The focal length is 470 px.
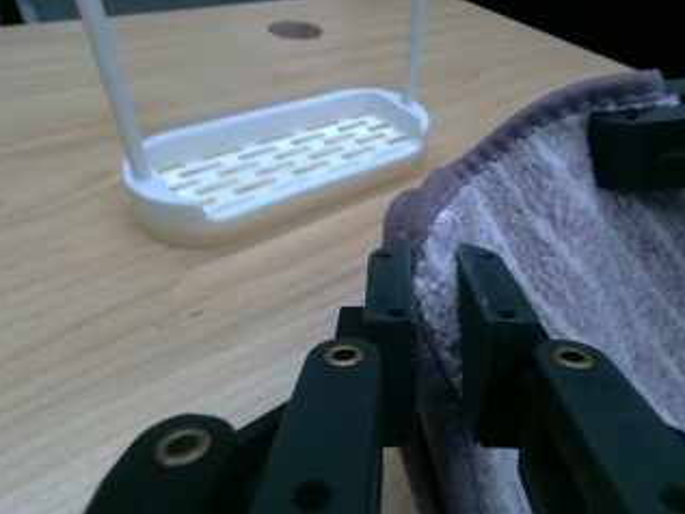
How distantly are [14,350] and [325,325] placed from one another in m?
0.111

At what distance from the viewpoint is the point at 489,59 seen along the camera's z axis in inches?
16.64

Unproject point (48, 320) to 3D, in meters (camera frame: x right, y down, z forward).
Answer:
(-0.111, 0.024, 0.187)

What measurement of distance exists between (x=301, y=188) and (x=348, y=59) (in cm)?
21.5

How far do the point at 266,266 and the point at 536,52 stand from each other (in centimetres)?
38.5

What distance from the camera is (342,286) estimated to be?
0.205 meters

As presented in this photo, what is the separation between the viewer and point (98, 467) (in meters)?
0.148

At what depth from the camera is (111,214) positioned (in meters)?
0.234

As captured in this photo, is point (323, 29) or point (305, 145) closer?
point (305, 145)

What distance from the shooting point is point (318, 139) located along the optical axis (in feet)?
0.894

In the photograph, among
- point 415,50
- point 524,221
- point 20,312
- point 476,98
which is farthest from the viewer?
point 476,98

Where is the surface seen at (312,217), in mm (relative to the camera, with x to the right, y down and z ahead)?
(-15, -20, 239)

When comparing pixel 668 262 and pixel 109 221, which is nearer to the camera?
pixel 668 262

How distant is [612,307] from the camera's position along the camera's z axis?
11.5 centimetres

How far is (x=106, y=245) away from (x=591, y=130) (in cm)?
19.9

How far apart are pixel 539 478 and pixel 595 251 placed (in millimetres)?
77

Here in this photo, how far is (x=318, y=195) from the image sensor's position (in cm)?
23.9

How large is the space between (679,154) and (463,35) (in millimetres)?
414

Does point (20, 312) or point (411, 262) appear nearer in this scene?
point (411, 262)

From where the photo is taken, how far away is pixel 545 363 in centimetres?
6.4

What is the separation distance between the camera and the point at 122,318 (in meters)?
0.189

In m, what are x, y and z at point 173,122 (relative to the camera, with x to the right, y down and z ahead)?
(-0.104, -0.084, 0.303)

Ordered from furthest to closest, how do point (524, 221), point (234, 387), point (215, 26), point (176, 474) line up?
point (215, 26)
point (234, 387)
point (524, 221)
point (176, 474)
